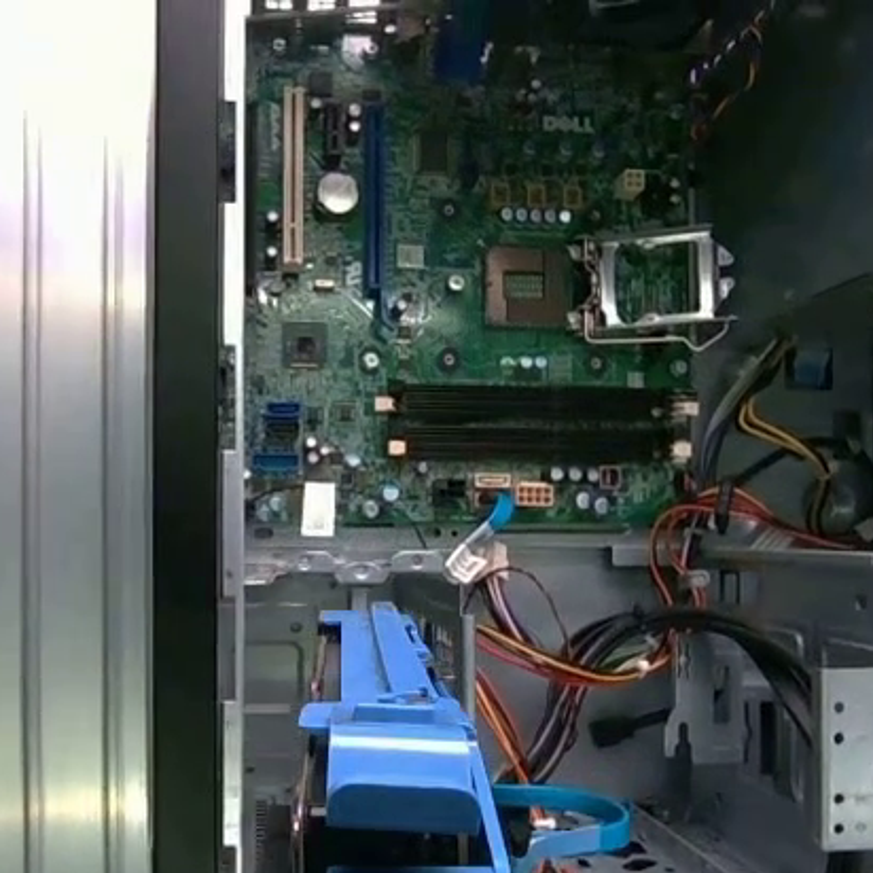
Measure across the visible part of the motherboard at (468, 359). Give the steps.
Actual span ≈ 22.5 cm
Endpoints: (467, 522), (471, 67)
Span in the image = √((471 - 467)² + (522 - 67)²) = 455 px
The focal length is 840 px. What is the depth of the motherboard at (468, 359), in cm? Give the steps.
Depth = focal length · actual span / span in the image = 840 · 22.5 / 455 = 41.5 cm
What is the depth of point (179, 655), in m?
0.25
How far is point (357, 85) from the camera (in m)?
0.41
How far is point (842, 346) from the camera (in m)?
0.43
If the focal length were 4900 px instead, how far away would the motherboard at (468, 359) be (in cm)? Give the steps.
Depth = focal length · actual span / span in the image = 4900 · 22.5 / 455 = 242.3 cm
